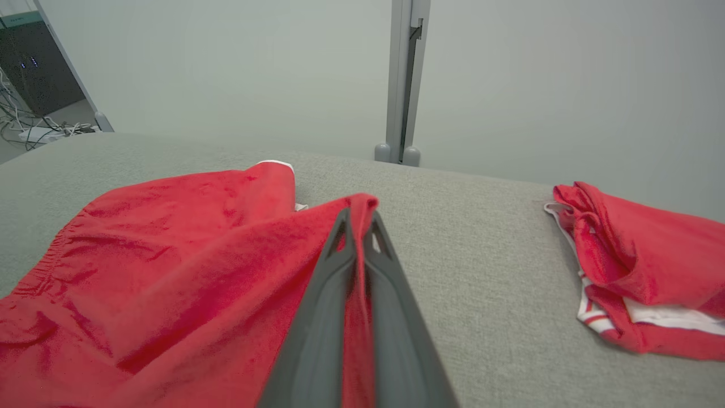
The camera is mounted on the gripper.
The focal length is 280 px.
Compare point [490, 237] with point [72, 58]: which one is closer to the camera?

point [490, 237]

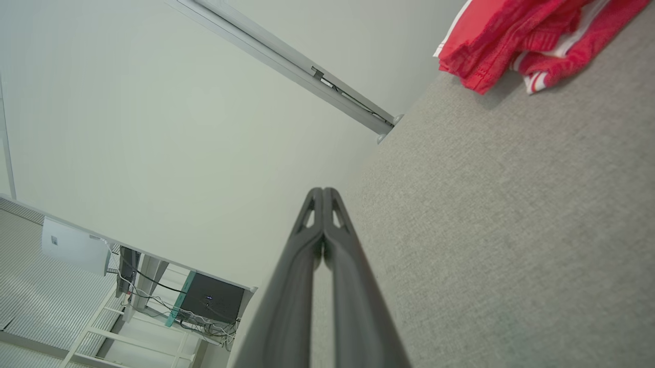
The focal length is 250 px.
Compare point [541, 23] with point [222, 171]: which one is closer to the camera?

point [541, 23]

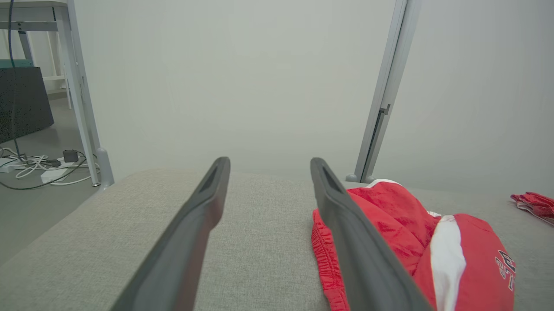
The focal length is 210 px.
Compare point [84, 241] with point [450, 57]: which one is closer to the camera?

point [84, 241]

